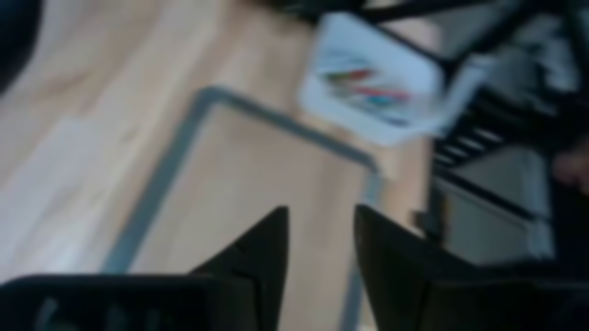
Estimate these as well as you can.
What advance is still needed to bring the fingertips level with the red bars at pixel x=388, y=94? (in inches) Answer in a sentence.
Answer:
Counting only the direction the gripper points, the red bars at pixel x=388, y=94 are ahead of the jaw tips by 16.1in.
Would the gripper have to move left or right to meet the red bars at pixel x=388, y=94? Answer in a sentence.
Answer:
With the gripper as reference, the red bars at pixel x=388, y=94 sit to the right.
